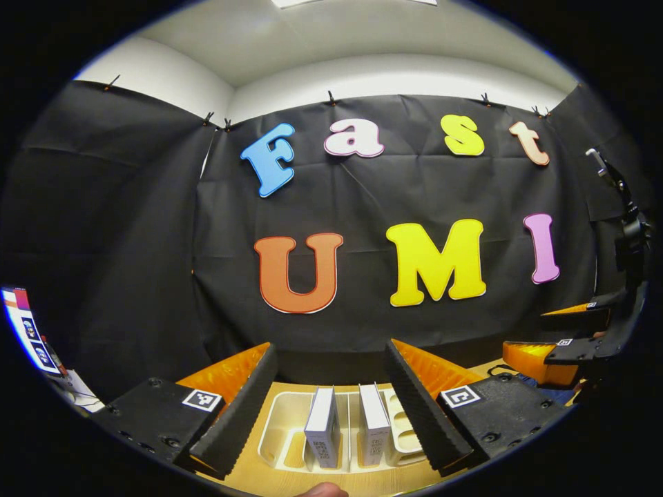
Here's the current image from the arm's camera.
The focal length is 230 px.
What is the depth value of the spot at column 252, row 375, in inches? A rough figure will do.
About 4 in

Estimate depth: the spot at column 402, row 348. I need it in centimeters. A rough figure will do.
About 12 cm

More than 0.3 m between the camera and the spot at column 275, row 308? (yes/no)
Yes

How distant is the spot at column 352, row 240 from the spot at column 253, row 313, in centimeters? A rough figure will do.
About 37 cm

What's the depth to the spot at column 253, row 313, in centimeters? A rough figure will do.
About 59 cm

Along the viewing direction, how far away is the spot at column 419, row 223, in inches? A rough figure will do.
About 22 in

